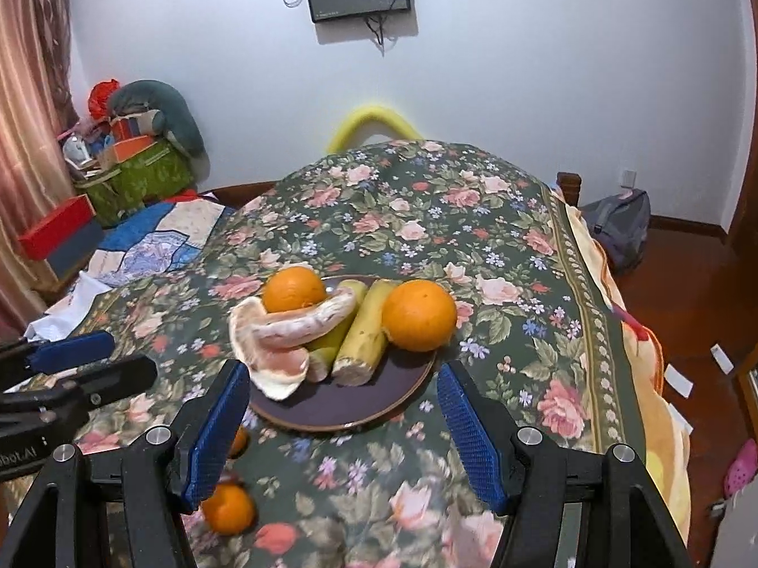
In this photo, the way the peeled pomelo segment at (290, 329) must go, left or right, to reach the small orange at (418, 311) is right.
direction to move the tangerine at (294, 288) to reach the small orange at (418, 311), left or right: right
